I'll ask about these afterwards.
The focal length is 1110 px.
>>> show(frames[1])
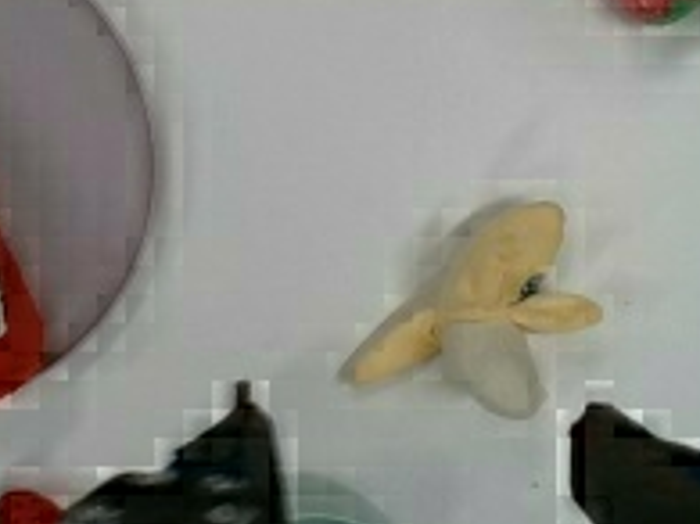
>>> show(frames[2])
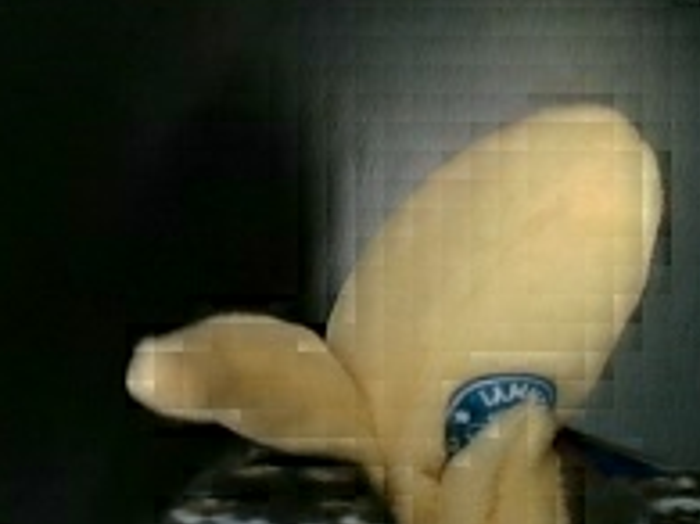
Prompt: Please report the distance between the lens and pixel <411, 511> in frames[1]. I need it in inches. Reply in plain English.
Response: In camera coordinates, pixel <411, 511> in frames[1] has a depth of 22.7 inches.

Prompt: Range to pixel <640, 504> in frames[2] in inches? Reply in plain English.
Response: Measured from the camera, pixel <640, 504> in frames[2] is 5.4 inches away.

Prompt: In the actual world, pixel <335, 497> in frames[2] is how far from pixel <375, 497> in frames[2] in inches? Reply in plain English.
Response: Measured in 3D, the distance from pixel <335, 497> in frames[2] to pixel <375, 497> in frames[2] is 0.2 inches.

